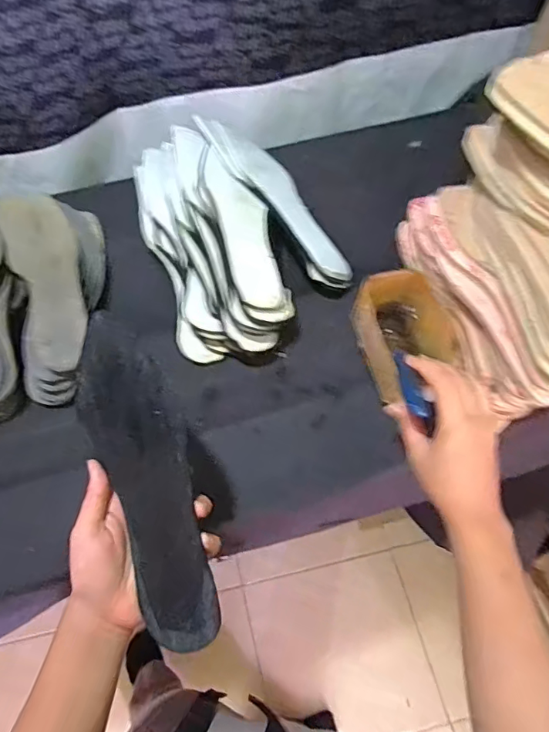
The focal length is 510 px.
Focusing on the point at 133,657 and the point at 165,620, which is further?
the point at 133,657

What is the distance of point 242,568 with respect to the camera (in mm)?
1265

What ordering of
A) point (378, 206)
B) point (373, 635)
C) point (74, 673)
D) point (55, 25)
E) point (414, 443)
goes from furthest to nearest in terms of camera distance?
point (373, 635), point (378, 206), point (55, 25), point (414, 443), point (74, 673)

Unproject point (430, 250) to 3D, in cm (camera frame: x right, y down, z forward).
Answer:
(16.0, -11.7, 54.8)

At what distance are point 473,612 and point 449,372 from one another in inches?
7.33

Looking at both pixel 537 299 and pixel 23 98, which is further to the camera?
pixel 23 98

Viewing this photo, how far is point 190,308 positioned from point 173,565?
0.282m

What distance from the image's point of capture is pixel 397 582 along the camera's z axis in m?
1.254

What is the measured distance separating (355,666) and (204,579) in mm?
1065

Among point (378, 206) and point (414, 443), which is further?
point (378, 206)

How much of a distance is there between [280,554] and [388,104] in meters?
1.015

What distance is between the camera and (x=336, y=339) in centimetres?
57.7

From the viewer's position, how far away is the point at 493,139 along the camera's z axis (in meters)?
0.463

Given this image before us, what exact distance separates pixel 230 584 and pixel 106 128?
104.1cm

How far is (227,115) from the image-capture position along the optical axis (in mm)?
835

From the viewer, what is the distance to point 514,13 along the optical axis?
0.902m

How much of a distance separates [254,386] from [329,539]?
2.795 feet

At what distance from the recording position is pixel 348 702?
1.168 meters

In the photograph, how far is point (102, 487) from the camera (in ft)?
1.175

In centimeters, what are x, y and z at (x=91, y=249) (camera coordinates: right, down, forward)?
(-21.5, -13.4, 59.2)

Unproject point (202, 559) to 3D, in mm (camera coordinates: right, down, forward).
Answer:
(-51, 137, 346)

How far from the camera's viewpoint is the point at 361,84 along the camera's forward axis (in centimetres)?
91.2

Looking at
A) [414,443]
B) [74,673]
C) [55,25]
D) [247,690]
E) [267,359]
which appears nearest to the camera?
[74,673]
